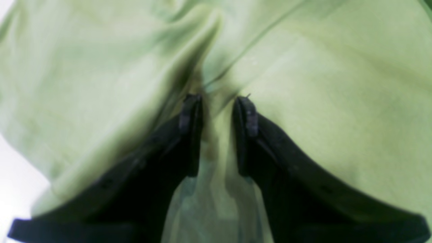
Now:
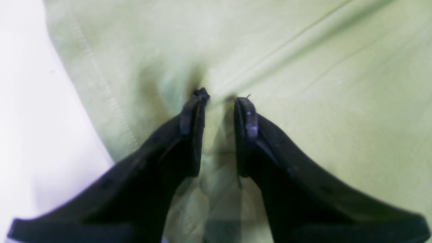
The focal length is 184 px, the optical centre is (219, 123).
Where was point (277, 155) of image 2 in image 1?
on the gripper
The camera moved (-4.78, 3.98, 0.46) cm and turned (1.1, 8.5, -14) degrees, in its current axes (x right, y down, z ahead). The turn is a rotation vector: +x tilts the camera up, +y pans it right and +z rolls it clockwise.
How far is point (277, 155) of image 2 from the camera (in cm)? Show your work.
Same point in image 1: it moves with the camera, so can't triangulate
Depth ≈ 7.1 cm
